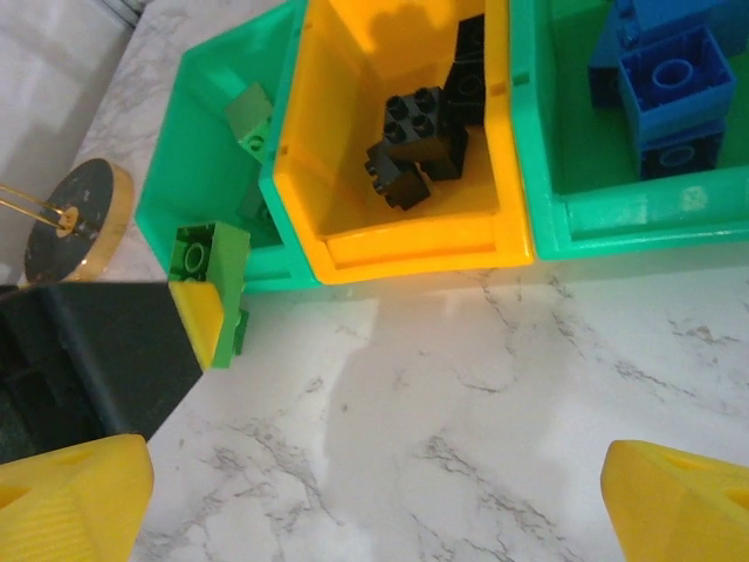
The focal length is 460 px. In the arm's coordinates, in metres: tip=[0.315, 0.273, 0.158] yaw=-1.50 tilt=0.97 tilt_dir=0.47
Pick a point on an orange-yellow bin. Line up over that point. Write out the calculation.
Orange-yellow bin: at (368, 52)
Where the gripper would land: (534, 481)
Offset right in the picture ≈ -0.063 m
Offset up in the picture ≈ 0.266 m
Picture right, in the arm's axes = (cos(yaw), sin(yaw)) = (cos(-1.50), sin(-1.50)) = (0.071, -0.997)
Picture up, in the arm's axes = (-sin(yaw), cos(yaw)) = (0.997, 0.071)
Move = offset right * picture right + offset up * picture up = -0.063 * (0.071, -0.997) + 0.266 * (0.997, 0.071) = (0.261, 0.082) m
New position = tip + move = (0.315, 0.273) + (0.261, 0.082) = (0.576, 0.355) m
Distance to move = sqrt(0.261^2 + 0.082^2) = 0.274 m
Lined up before moving (within 0.02 m)? 0.274 >= 0.02, so no
